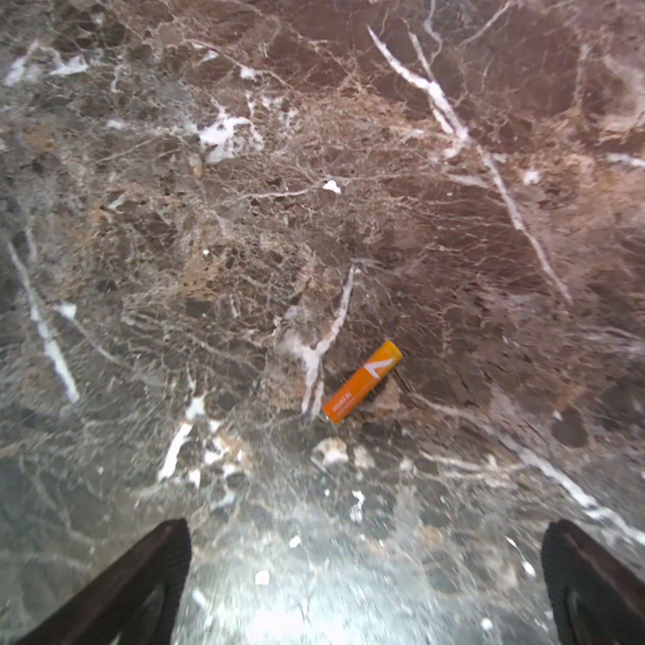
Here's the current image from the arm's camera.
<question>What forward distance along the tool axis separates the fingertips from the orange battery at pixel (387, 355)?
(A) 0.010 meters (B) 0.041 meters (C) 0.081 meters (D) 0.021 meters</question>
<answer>(C)</answer>
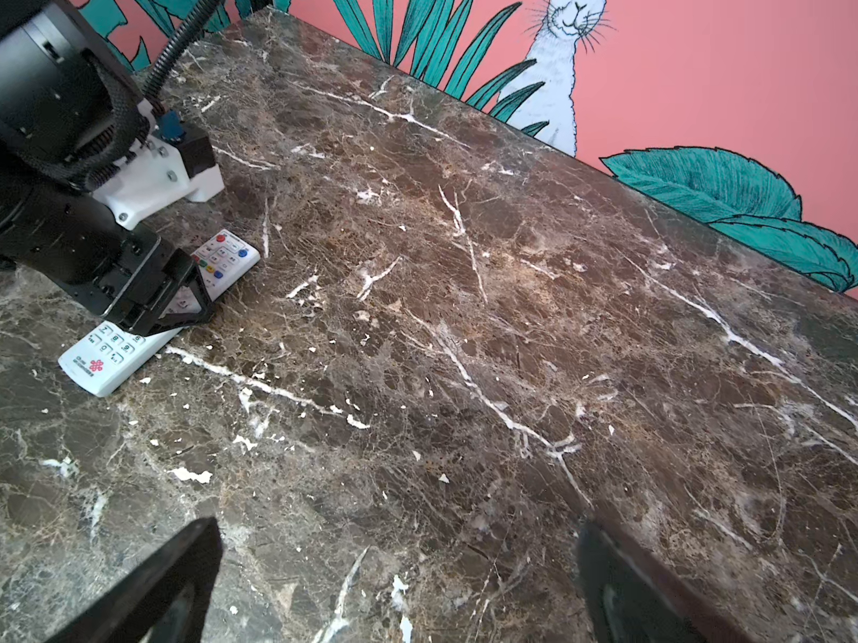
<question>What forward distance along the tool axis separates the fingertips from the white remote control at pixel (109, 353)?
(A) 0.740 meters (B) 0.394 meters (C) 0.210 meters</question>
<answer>(C)</answer>
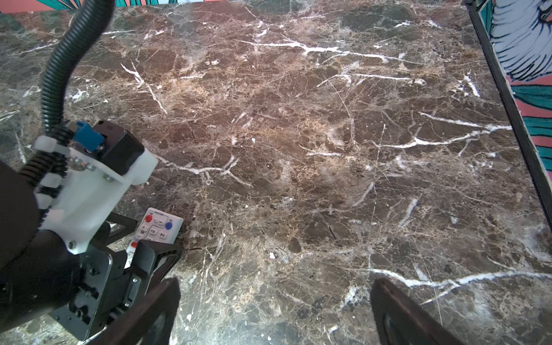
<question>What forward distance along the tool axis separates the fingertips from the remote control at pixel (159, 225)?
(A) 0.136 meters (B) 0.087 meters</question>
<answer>(A)</answer>
